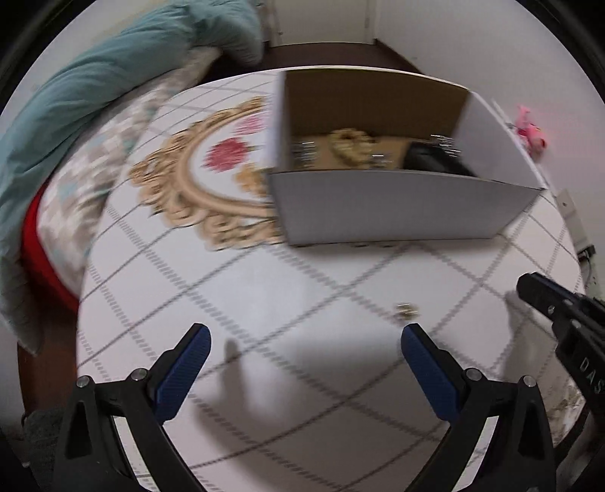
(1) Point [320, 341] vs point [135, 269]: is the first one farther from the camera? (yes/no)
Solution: No
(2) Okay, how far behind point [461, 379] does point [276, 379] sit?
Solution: Around 6.4 cm
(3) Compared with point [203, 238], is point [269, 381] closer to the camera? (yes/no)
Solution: Yes
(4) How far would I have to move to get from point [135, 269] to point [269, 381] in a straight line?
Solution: Around 14.0 cm
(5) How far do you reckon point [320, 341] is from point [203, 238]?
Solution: Around 11.1 cm
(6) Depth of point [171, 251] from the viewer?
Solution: Around 16.0 cm
